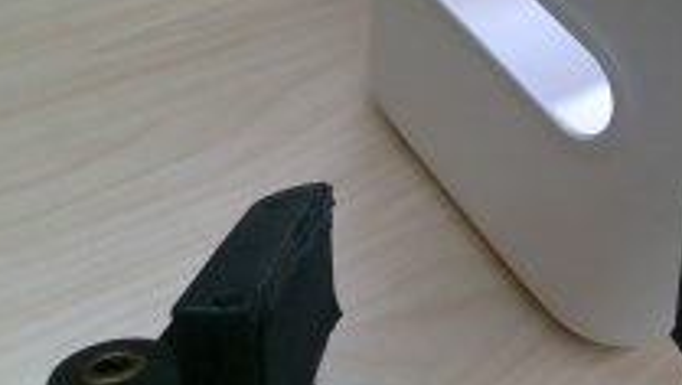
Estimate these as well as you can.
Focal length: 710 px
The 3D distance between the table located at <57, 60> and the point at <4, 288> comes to 10.6 cm.
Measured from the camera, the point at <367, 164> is 28.6 cm away.
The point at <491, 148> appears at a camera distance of 22.5 cm.
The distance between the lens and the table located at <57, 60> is 31.0 cm.
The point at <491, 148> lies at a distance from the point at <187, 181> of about 11.7 cm.
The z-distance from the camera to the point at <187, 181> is 27.6 cm.
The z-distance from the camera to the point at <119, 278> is 25.1 cm.
